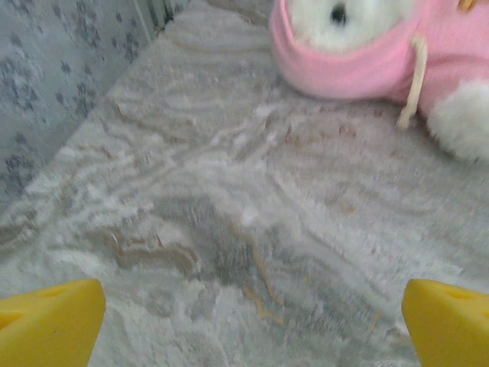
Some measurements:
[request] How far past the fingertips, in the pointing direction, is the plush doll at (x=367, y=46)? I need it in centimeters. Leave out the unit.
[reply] 15.1
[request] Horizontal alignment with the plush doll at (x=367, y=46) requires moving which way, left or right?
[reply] right
